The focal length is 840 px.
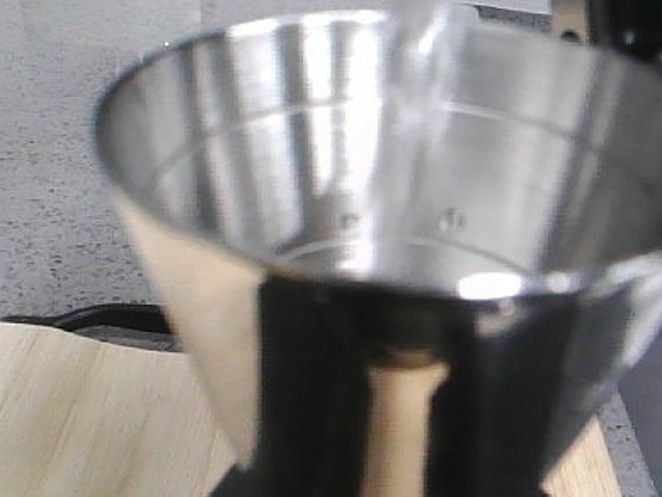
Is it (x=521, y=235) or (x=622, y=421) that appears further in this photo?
(x=622, y=421)

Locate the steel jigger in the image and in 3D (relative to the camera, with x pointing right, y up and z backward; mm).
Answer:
(414, 232), at (13, 3, -132)

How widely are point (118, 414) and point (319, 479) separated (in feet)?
0.64

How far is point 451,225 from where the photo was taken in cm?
13.0

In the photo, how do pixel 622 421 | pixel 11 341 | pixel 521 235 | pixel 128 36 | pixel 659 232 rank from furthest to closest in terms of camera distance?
pixel 128 36 > pixel 622 421 > pixel 11 341 > pixel 521 235 > pixel 659 232

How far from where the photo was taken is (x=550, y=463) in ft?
0.24

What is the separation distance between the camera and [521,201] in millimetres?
122

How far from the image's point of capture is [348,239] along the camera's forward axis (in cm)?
13.1

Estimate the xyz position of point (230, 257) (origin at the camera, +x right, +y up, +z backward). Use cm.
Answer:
(-0.7, -0.1, -5.8)

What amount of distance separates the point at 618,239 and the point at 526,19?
2.000ft

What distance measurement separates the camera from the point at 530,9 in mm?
678

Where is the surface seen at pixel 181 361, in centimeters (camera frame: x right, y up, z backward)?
(-4.7, -3.6, -27.1)

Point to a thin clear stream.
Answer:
[421,2]

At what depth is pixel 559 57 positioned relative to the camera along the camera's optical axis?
4.42 inches

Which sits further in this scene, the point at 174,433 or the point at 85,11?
the point at 85,11

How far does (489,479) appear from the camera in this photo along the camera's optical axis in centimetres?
6.6

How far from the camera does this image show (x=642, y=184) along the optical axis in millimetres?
105

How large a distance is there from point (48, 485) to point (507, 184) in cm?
16.2
